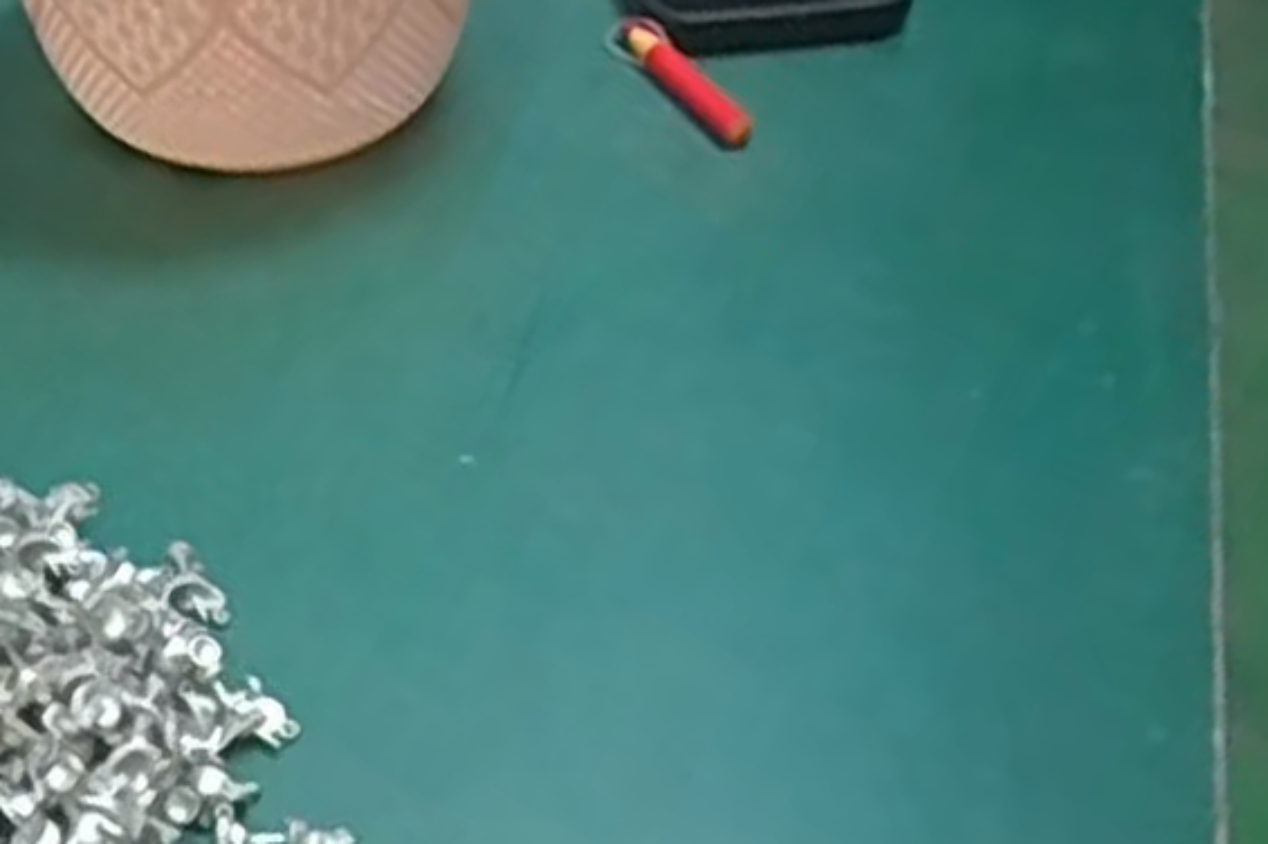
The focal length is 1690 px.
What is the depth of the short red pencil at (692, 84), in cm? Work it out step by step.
Edges: (619, 24), (749, 145)
Physical span across the line of sight ~ 5.0 cm
Apparent span = sqrt((749 - 619)**2 + (145 - 24)**2) = 178 px
Distance from the camera = focal length * physical span / apparent span = 1690 * 5.0 / 178 = 47.5 cm
